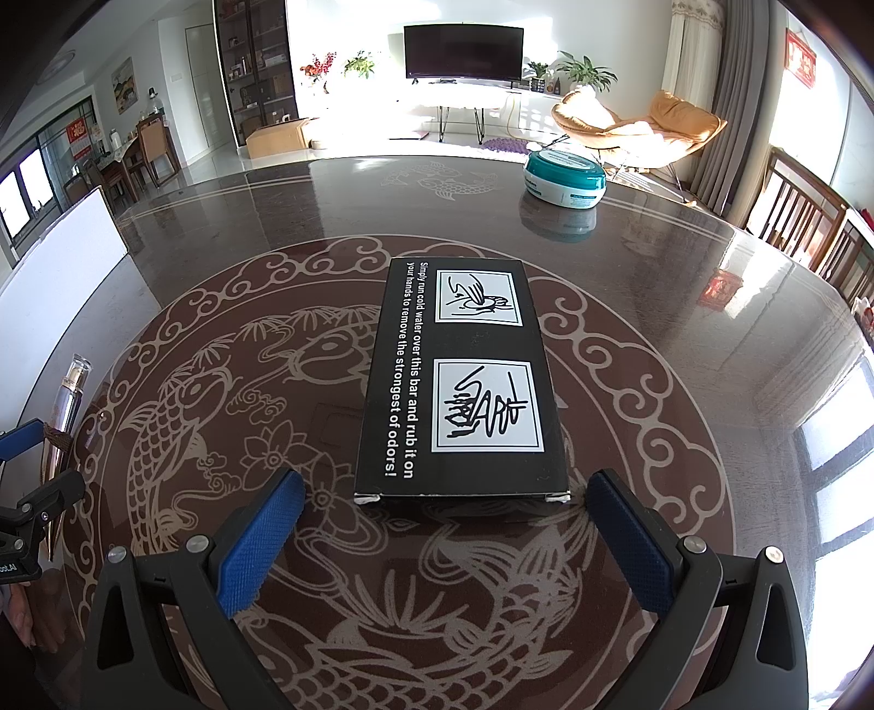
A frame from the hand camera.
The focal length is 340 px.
<question>Can you tell me if the black box at (484, 432) is too wide for a gripper that opens to 0.024m?</question>
<answer>yes</answer>
<question>Going from the black box at (484, 432) to the teal-lidded tub at (562, 178), what are the camera-frame left/right, up/down and forward/back distances?</question>
<answer>0.085m right; 0.173m up; 0.135m forward</answer>
